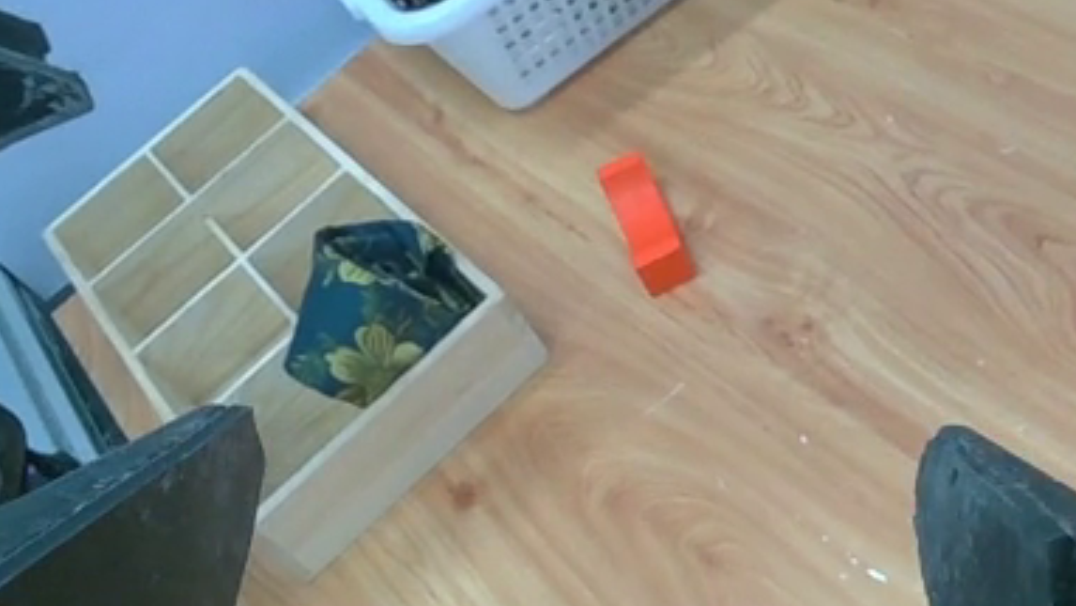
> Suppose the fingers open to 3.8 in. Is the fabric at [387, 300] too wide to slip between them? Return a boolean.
False
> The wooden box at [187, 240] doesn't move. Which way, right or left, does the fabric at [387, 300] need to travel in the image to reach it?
left
